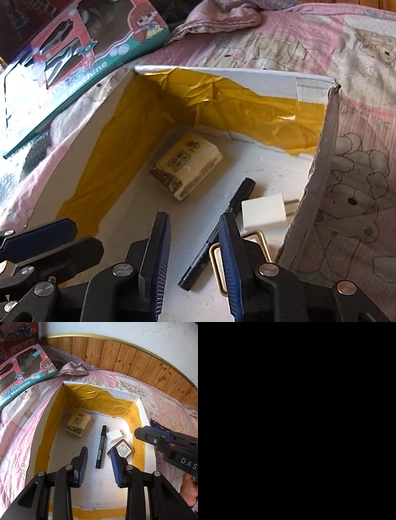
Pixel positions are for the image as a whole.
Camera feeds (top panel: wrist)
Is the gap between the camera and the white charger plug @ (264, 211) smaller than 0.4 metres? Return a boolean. true
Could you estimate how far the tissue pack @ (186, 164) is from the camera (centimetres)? approximately 30.1 centimetres
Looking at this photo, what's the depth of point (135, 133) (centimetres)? approximately 31.7 centimetres
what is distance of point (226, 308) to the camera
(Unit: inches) approximately 8.7 inches
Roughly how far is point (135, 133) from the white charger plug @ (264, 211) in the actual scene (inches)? approximately 7.1 inches
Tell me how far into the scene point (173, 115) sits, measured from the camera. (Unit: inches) approximately 13.4 inches
